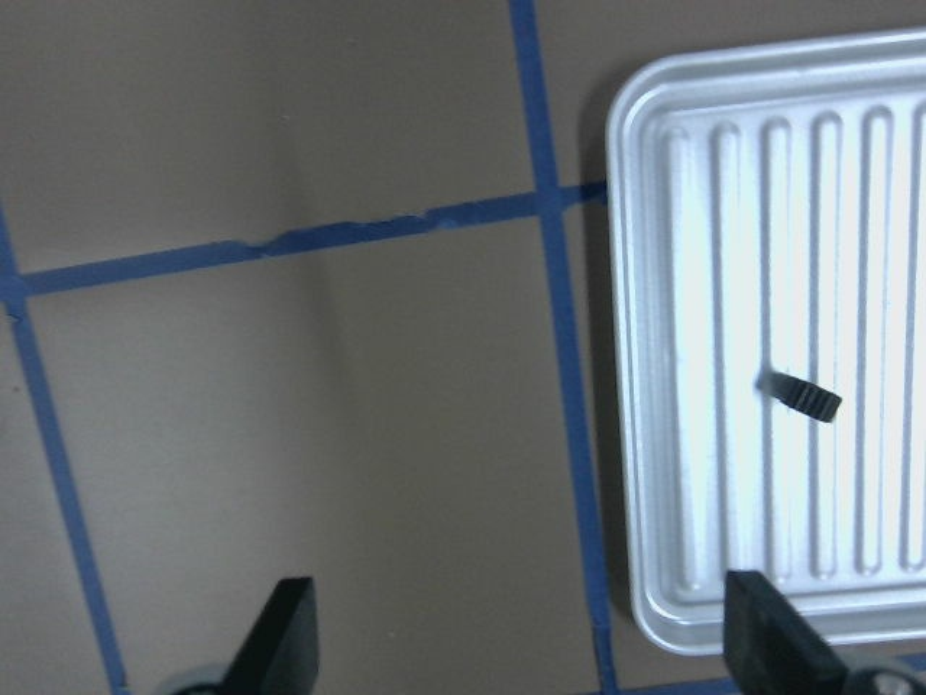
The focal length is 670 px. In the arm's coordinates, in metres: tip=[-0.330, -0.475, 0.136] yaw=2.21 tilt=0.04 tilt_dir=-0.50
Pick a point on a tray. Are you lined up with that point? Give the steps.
Tray: at (767, 165)
Going straight down, the gripper lands at: (506, 432)
Gap right in the picture: about 0.110 m
Gap up in the picture: about 0.114 m
Picture right, in the arm's axes = (cos(yaw), sin(yaw)) = (cos(2.21), sin(2.21)) = (-0.597, 0.803)
Picture up, in the arm's axes = (-sin(yaw), cos(yaw)) = (-0.803, -0.597)
Move = gap right * picture right + gap up * picture up = 0.110 * (-0.597, 0.803) + 0.114 * (-0.803, -0.597) = (-0.157, 0.020) m
Goal = tip + move = (-0.330, -0.475) + (-0.157, 0.020) = (-0.487, -0.455) m
Length of the move = sqrt((-0.157)^2 + 0.020^2) = 0.158 m
Lined up (within 0.02 m)? 0.158 >= 0.02, so no
